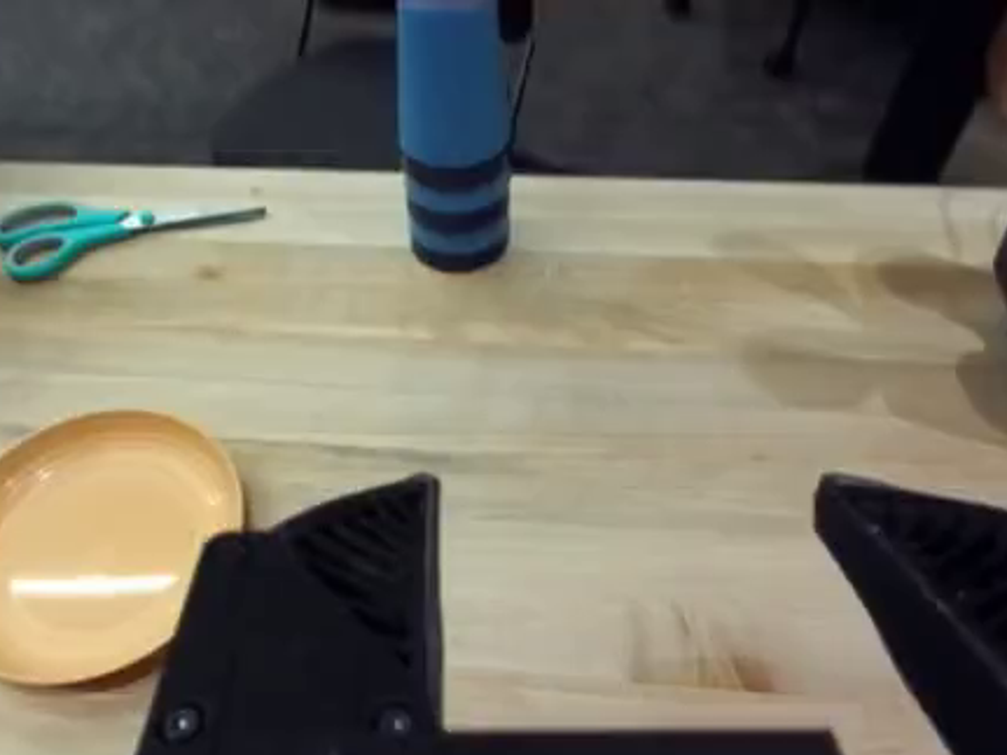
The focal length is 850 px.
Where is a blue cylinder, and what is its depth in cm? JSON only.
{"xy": [452, 141], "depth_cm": 55.1}
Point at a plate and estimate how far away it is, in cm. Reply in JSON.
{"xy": [87, 550], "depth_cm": 51.8}
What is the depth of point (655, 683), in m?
0.450
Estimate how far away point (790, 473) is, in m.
0.517
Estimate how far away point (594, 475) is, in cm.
52.5
